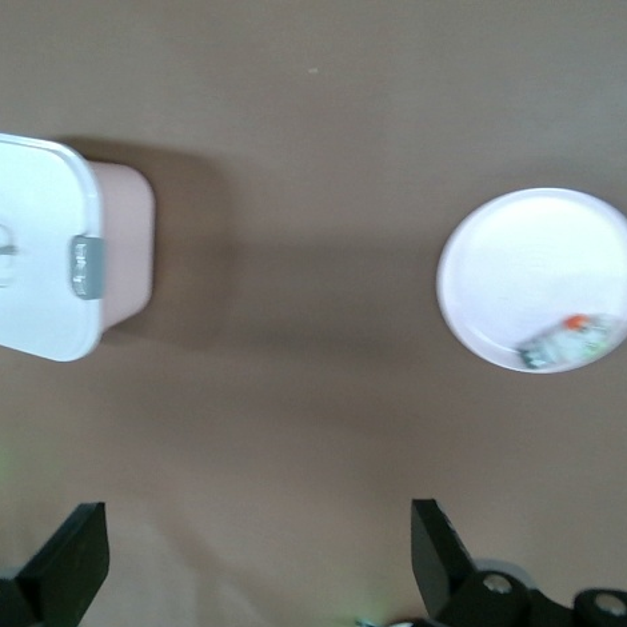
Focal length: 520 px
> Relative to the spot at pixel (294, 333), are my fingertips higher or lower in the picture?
lower
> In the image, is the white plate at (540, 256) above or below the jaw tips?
above
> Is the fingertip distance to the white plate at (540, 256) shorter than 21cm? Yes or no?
no
